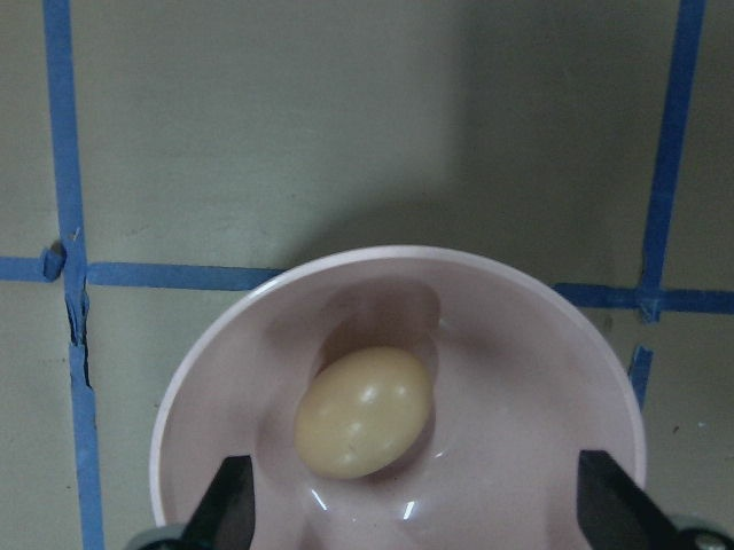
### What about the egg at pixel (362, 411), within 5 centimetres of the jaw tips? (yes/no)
Yes

